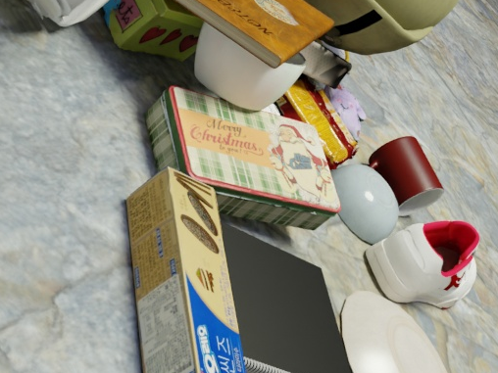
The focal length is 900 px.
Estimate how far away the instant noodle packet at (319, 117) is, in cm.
113.4
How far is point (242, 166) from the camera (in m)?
0.874
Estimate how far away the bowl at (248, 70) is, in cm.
92.6
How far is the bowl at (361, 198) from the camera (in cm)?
110.6
